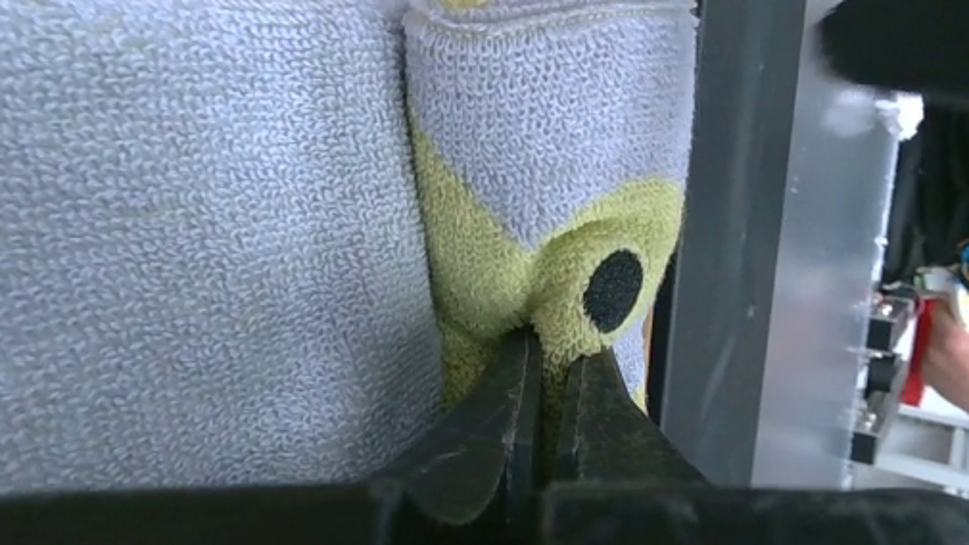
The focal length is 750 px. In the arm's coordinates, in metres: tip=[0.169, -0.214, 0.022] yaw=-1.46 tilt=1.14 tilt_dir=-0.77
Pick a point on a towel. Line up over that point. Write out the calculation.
Towel: pixel (551, 81)
Where the gripper would land: (488, 330)
Gap right in the image ~ -0.022 m, ignoring height (the point only appears right of the landing spot because of the viewpoint)
Gap up in the image ~ 0.052 m
Image right, in the arm's axes = (cos(yaw), sin(yaw)) = (cos(-1.46), sin(-1.46)) = (0.111, -0.994)
Image up, in the arm's axes = (-sin(yaw), cos(yaw)) = (0.994, 0.111)
Move = gap right * image right + gap up * image up = -0.022 * (0.111, -0.994) + 0.052 * (0.994, 0.111) = (0.049, 0.028) m
Goal = tip + move = (0.169, -0.214) + (0.049, 0.028) = (0.218, -0.186) m
Distance to move = sqrt(0.049**2 + 0.028**2) = 0.056 m
Lined up to begin with (within 0.02 m)? 0.056 >= 0.02, so no
